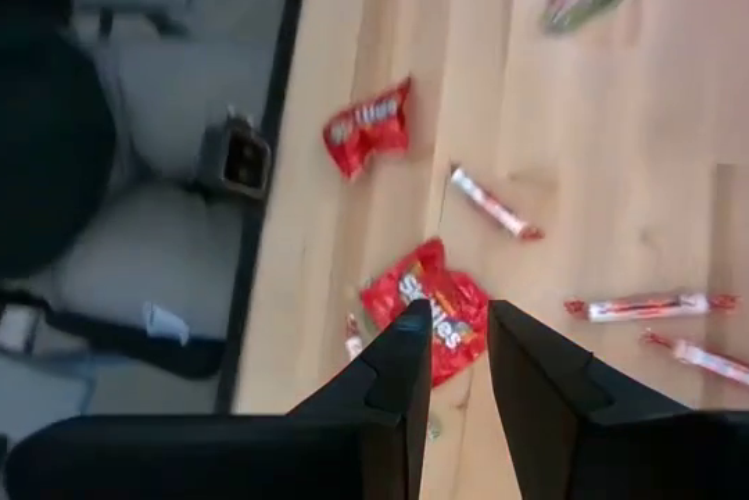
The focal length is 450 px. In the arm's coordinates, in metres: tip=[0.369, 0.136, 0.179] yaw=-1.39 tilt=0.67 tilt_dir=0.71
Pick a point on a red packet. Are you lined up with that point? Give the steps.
Red packet: pixel (420, 278)
Spot straight below the gripper: (554, 336)
Gap right in the image ≈ -0.084 m
Gap up in the image ≈ 0.039 m
Image right, in the arm's axes = (cos(yaw), sin(yaw)) = (cos(-1.39), sin(-1.39)) = (0.180, -0.984)
Image up, in the arm's axes = (-sin(yaw), cos(yaw)) = (0.984, 0.180)
Move = gap right * image right + gap up * image up = -0.084 * (0.180, -0.984) + 0.039 * (0.984, 0.180) = (0.023, 0.090) m
Target = tip + move = (0.369, 0.136) + (0.023, 0.090) = (0.392, 0.226) m
Distance to move = sqrt(0.023^2 + 0.090^2) = 0.093 m
Lined up (within 0.02 m)? 0.093 >= 0.02, so no
